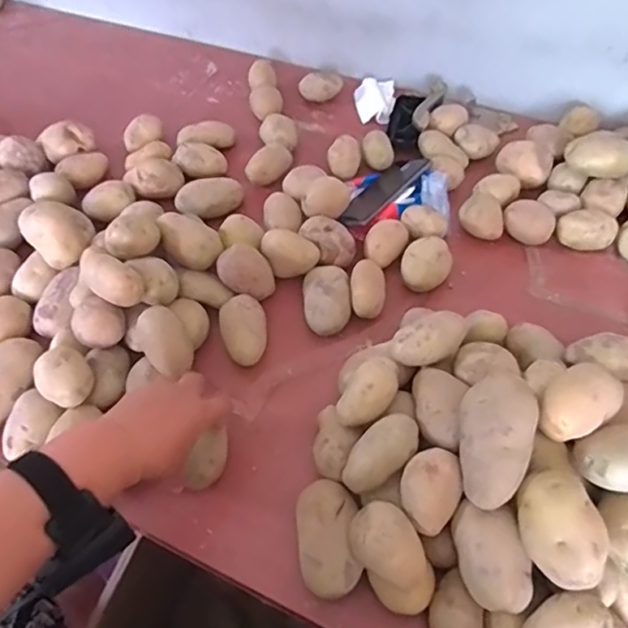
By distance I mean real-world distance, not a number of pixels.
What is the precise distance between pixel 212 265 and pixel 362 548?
361mm

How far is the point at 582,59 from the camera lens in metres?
0.774

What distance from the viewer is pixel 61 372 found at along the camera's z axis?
0.560 m

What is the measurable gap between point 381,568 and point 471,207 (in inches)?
17.84

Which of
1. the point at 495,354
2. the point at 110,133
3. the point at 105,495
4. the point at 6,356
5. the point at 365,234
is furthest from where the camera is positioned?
the point at 110,133

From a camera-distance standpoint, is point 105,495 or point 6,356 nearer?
point 105,495

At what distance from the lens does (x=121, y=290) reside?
0.580 m

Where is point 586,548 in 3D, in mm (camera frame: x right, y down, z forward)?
(195, 169, 403)

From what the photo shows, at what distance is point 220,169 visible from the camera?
805 millimetres

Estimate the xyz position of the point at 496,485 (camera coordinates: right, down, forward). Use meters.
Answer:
(0.143, 0.134, 0.438)

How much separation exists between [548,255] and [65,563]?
2.053 feet

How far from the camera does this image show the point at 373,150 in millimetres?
786

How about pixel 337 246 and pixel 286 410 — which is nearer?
pixel 286 410

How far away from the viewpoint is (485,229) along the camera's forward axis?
70.1cm

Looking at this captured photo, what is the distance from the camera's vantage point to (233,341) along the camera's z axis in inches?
24.20

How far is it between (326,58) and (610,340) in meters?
0.668

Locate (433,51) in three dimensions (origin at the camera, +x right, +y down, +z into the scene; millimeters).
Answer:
(183, -402, 858)

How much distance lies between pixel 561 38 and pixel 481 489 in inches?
25.42

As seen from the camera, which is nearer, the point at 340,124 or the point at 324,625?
the point at 324,625

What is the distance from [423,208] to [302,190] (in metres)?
0.158

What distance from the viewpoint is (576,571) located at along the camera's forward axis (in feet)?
1.314

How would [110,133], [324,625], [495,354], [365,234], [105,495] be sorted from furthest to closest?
[110,133], [365,234], [495,354], [324,625], [105,495]

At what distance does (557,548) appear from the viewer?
0.410 m
